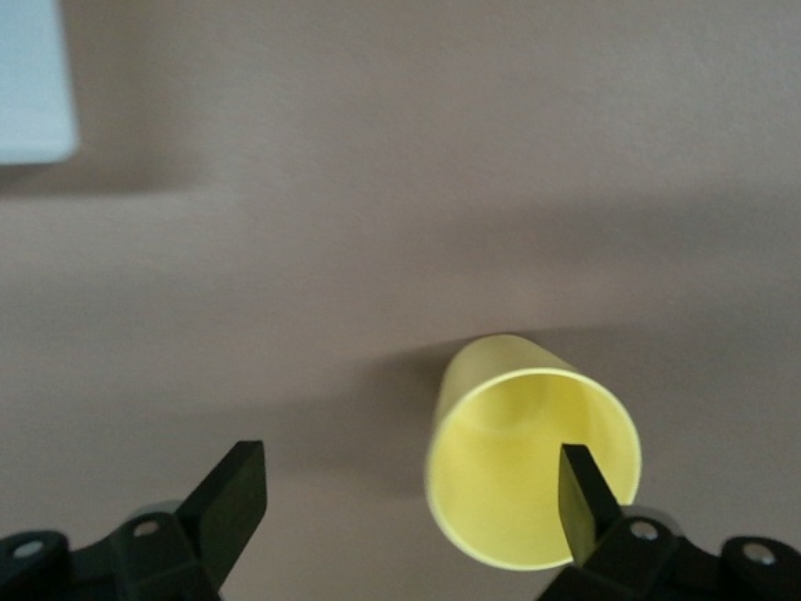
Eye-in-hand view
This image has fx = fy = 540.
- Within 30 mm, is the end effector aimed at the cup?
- No
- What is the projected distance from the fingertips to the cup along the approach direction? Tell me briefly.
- 96 mm in the pointing direction.
